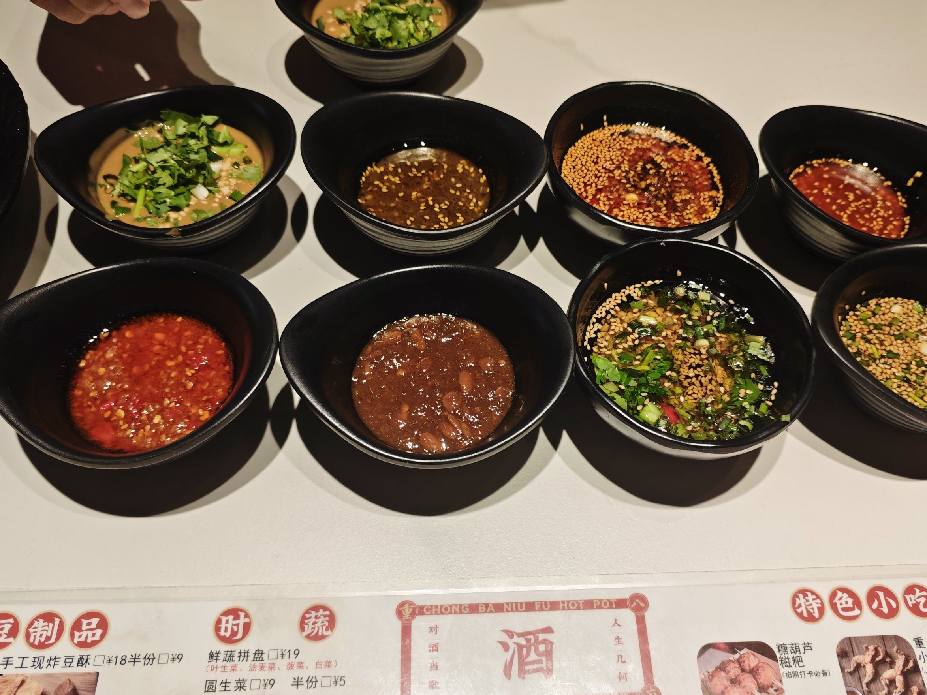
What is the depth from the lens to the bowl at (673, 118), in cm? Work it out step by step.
Edges: (547, 169), (758, 167)
Real size across the line of sight ≈ 11.9 cm
Size in pixels = √((758 - 547)² + (169 - 167)²) = 211 px
Focal length ≈ 750 px
Distance = focal length · real size / size in pixels = 750 · 11.9 / 211 = 42.3 cm
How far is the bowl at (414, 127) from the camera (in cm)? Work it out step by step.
Edges: (301, 134), (545, 175)
Real size across the line of sight ≈ 13.6 cm
Size in pixels = √((545 - 301)² + (175 - 134)²) = 247 px
Distance = focal length · real size / size in pixels = 750 · 13.6 / 247 = 41.3 cm
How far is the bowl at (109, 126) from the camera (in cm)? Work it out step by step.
Edges: (40, 173), (294, 127)
Real size across the line of sight ≈ 13.8 cm
Size in pixels = √((294 - 40)² + (173 - 127)²) = 258 px
Distance = focal length · real size / size in pixels = 750 · 13.8 / 258 = 40.1 cm
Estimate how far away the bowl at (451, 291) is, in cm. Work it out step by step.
Edges: (282, 366), (572, 366)
Real size across the line of sight ≈ 13.5 cm
Size in pixels = 572 - 282 = 290 px
Distance = focal length · real size / size in pixels = 750 · 13.5 / 290 = 34.9 cm
